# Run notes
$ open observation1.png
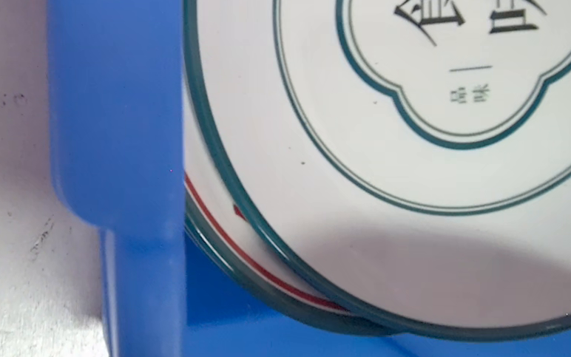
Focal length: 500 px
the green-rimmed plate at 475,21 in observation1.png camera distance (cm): 18.2
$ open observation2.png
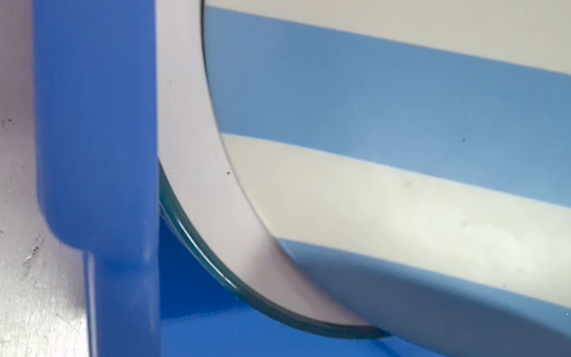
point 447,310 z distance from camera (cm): 17.2
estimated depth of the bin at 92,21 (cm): 6.7
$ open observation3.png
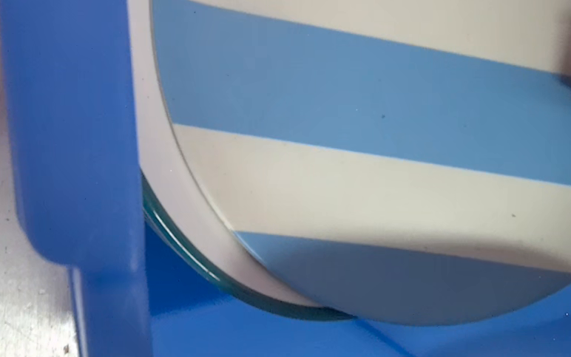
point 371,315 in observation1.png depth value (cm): 17.1
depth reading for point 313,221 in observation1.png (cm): 16.4
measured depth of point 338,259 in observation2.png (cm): 16.3
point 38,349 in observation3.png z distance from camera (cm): 16.8
